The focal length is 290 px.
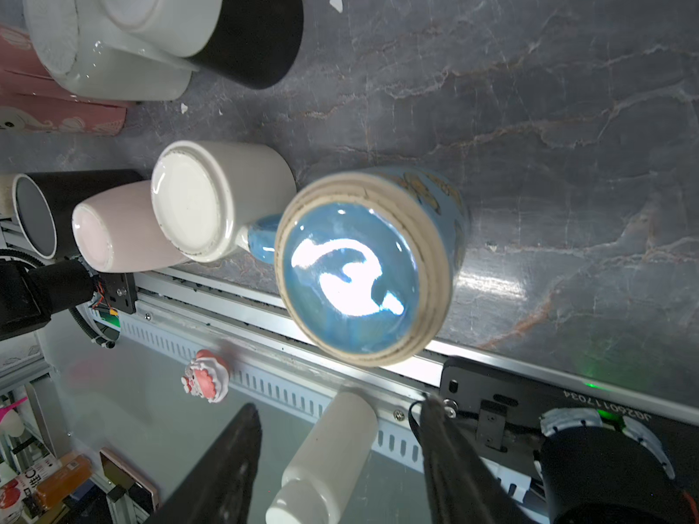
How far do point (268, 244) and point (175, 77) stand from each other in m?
0.205

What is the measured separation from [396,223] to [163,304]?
15.42 inches

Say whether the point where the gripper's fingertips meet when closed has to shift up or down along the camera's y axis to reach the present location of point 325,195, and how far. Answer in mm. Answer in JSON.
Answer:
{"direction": "up", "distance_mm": 73}

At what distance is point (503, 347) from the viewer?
8.77 inches

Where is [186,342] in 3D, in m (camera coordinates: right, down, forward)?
(-0.214, 0.098, 0.383)

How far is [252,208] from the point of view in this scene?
209 millimetres

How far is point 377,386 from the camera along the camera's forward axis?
0.908 feet

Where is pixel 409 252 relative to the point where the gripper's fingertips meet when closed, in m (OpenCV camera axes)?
(0.027, -0.051, 0.015)

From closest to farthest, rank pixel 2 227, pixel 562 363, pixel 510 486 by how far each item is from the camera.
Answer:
1. pixel 562 363
2. pixel 510 486
3. pixel 2 227

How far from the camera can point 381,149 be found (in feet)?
0.716

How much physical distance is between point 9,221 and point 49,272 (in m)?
0.295

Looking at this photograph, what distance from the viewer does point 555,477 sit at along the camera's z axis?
0.578 ft

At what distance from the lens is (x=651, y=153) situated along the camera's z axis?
16.2cm

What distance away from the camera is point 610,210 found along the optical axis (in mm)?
176

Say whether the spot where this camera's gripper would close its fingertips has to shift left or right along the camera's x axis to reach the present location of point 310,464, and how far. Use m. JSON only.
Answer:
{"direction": "left", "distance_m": 0.023}

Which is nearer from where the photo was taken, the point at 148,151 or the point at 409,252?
the point at 409,252

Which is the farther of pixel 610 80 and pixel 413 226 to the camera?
pixel 610 80

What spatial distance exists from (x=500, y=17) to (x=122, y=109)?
1.213 ft

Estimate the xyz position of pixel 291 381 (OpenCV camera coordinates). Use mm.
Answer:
(-63, 120, 320)

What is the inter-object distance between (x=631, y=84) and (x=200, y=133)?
1.063 ft

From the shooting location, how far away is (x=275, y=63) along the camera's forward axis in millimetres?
216

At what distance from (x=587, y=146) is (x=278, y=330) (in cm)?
28.2

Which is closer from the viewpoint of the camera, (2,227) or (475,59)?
(475,59)

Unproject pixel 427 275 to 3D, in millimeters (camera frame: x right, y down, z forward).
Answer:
(29, 5, 112)

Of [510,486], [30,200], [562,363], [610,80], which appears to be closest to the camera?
[610,80]

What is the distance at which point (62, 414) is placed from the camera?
2.215ft

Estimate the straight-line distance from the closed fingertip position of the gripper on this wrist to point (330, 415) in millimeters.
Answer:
182
